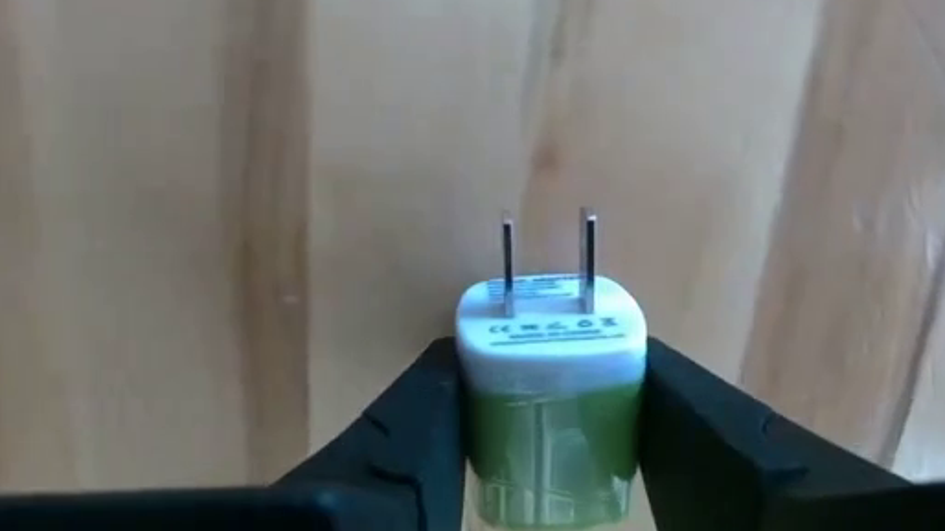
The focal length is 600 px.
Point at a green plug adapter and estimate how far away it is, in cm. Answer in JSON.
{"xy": [552, 410], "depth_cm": 8.7}
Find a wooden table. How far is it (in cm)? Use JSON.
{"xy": [120, 204], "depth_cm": 10.1}
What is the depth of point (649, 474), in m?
0.09
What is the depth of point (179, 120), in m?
0.10
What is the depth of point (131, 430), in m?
0.11
